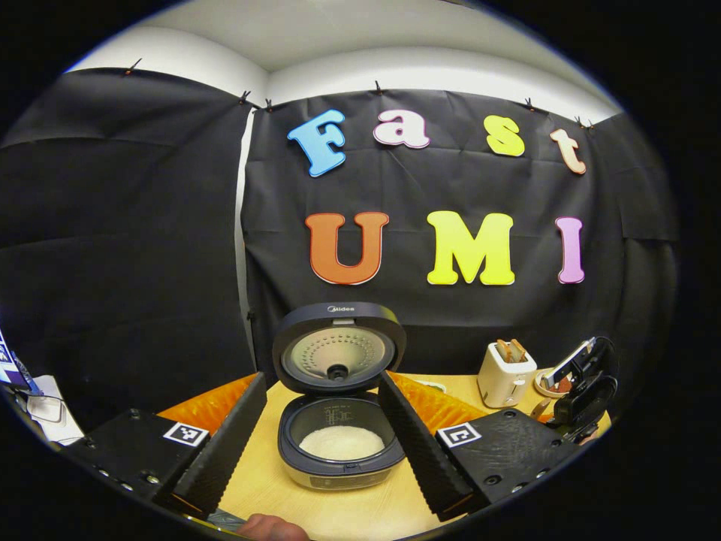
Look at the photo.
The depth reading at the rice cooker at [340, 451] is 12.8 inches.
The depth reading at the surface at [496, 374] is 20.1 inches.
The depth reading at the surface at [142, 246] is 20.6 inches.
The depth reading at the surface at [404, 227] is 34.2 inches.
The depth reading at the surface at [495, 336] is 30.6 inches.
